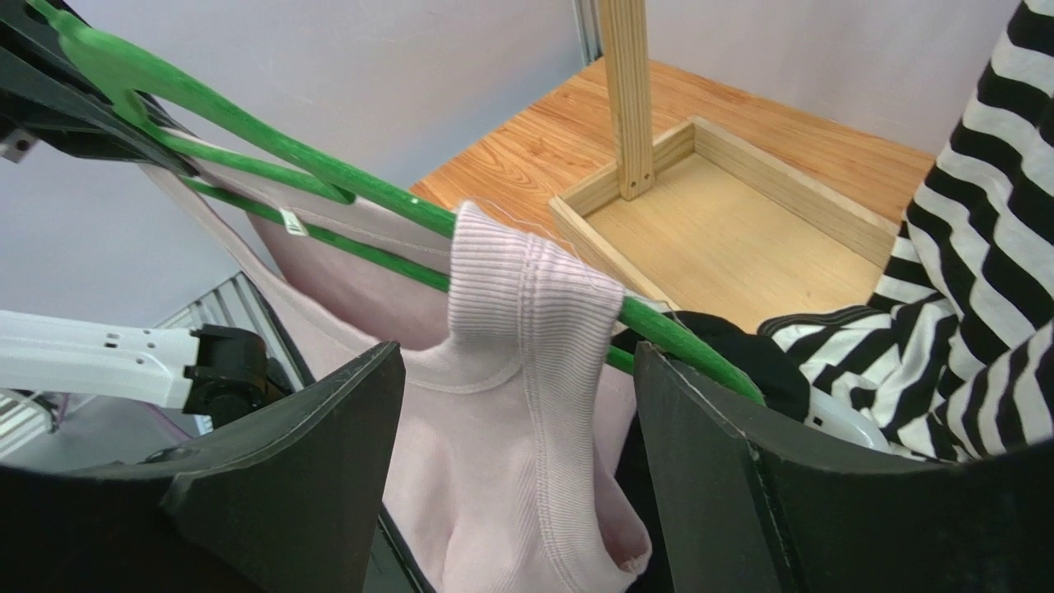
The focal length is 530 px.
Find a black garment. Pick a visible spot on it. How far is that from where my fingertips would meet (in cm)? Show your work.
Where the fingertips would meet: at (518, 356), depth: about 14.9 cm
Black garment: at (748, 351), depth: about 41.0 cm
Ahead = object depth - fingertip depth = 41.0 - 14.9 = 26.1 cm
Right of the fingertips: about 17.7 cm
Down from the fingertips: about 2.7 cm
Straight-line distance = sqrt(ahead^2 + right^2 + down^2) = sqrt(26.1^2 + 17.7^2 + 2.7^2) = 31.7 cm
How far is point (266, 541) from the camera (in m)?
0.069
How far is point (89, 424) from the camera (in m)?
0.699
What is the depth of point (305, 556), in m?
0.082
